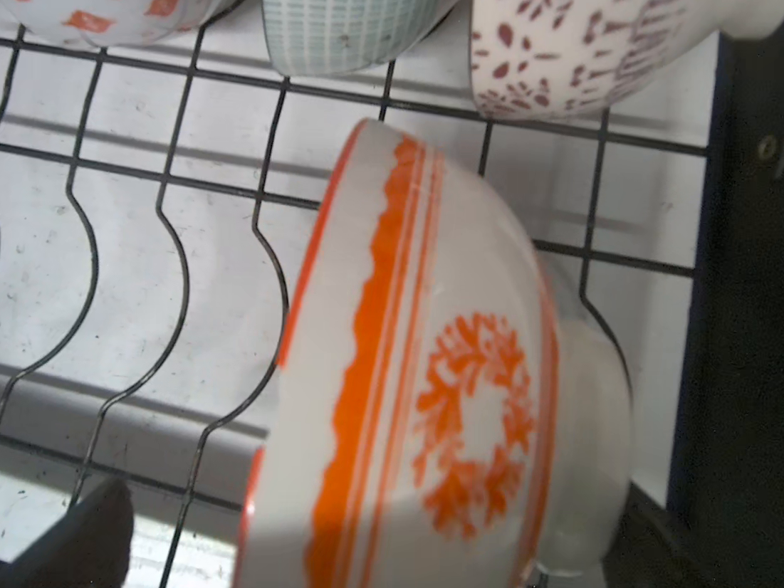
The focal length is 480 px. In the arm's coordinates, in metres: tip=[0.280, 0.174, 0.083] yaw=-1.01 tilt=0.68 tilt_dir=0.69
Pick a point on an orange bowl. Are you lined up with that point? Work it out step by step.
Orange bowl: at (425, 398)
Where the gripper would land if lowered straight down: (389, 431)
Gap right in the picture ≈ 0.012 m
Gap up in the picture ≈ 0.022 m
Picture right, in the arm's axes = (cos(yaw), sin(yaw)) = (cos(-1.01), sin(-1.01)) = (0.532, -0.847)
Picture up, in the arm's axes = (-sin(yaw), cos(yaw)) = (0.847, 0.532)
Move = gap right * picture right + gap up * picture up = 0.012 * (0.532, -0.847) + 0.022 * (0.847, 0.532) = (0.025, 0.002) m
Goal = tip + move = (0.280, 0.174) + (0.025, 0.002) = (0.305, 0.176) m
Length of the move = sqrt(0.025^2 + 0.002^2) = 0.025 m
Lined up (within 0.02 m)? 0.025 >= 0.02, so no
